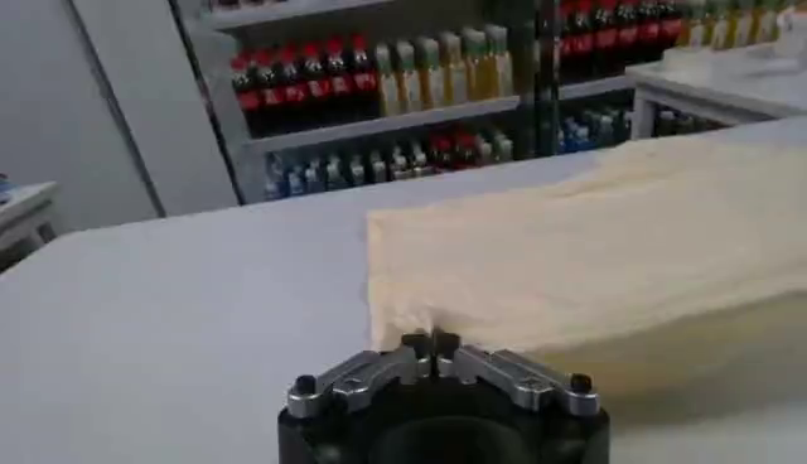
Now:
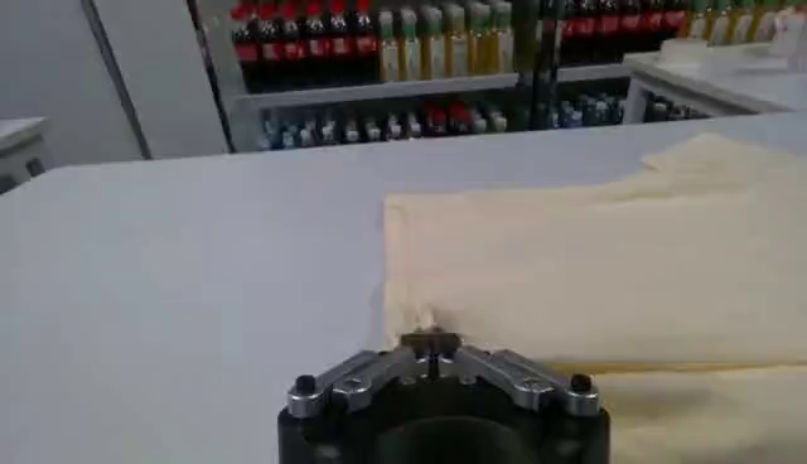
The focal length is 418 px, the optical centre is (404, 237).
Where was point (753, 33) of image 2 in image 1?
[755, 35]
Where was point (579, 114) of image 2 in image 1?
[584, 129]
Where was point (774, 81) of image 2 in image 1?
[788, 81]
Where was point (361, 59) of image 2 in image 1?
[361, 96]
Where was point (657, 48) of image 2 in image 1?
[658, 58]
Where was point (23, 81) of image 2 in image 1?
[38, 145]
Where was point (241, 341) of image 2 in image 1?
[250, 423]
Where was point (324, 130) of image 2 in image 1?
[329, 167]
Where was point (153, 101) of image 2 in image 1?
[161, 152]
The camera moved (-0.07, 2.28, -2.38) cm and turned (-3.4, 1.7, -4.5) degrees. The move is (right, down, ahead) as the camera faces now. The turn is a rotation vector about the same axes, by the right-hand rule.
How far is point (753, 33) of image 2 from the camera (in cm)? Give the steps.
Same point in image 1: (755, 35)
Lens distortion: small
Without the rotation = (755, 35) rotated by (3.4, -1.7, 4.5) degrees = (760, 37)
Disparity in x = 760 - 753 = 7 px, too small to triangulate
Depth: about 132.2 cm
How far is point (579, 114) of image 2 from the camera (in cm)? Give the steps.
Same point in image 1: (584, 129)
Lens distortion: small
Without the rotation = (584, 129) rotated by (3.4, -1.7, 4.5) degrees = (581, 118)
Disparity in y = 118 - 114 = 4 px, too small to triangulate
Depth: about 141.7 cm
